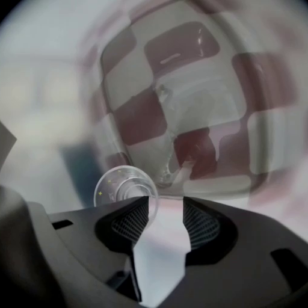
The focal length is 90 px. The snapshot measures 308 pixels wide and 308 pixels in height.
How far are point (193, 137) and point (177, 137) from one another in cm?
1.9

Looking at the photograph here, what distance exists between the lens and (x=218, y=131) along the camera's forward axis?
0.263ft

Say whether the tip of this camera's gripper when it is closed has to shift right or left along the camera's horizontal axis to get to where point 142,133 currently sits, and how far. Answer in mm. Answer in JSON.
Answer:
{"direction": "left", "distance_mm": 23}

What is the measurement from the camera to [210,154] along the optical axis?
9.2cm

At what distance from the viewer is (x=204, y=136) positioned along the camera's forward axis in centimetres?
8.9

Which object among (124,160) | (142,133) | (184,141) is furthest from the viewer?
(124,160)

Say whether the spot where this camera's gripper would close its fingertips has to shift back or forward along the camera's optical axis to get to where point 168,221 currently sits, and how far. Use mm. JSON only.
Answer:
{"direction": "forward", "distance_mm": 68}

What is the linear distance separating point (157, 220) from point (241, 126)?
24.3cm

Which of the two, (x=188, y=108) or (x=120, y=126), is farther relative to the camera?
(x=120, y=126)

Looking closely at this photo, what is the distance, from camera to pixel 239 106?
6.0 centimetres

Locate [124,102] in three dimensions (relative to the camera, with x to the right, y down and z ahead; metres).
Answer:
(-0.046, -0.077, 0.125)

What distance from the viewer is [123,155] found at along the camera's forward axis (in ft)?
0.54

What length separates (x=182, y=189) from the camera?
128 mm

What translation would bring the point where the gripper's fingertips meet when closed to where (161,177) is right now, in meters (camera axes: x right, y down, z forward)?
(0.006, -0.013, 0.032)

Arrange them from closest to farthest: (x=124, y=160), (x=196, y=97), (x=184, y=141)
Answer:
1. (x=196, y=97)
2. (x=184, y=141)
3. (x=124, y=160)

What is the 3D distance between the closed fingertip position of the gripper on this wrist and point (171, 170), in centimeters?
3.7

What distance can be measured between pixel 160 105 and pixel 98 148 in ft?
0.58

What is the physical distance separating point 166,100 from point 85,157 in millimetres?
257

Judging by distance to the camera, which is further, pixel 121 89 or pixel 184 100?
pixel 121 89

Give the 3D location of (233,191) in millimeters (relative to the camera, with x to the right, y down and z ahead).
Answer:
(105, 52, 90)

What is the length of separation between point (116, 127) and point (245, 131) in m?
0.18

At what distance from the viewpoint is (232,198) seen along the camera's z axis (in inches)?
3.67

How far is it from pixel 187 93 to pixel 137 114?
7.2 cm

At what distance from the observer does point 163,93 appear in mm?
93

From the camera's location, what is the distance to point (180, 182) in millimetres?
126

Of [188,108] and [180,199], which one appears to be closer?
[188,108]

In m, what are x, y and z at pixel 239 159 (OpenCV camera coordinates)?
(0.095, 0.007, 0.077)
